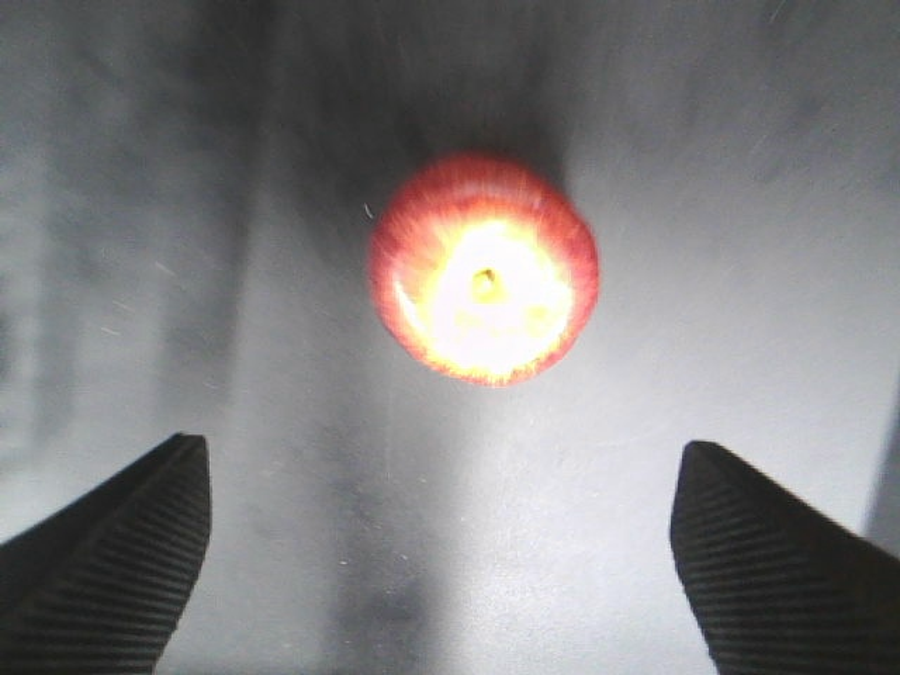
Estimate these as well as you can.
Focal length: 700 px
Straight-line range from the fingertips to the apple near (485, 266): 0.100 m.
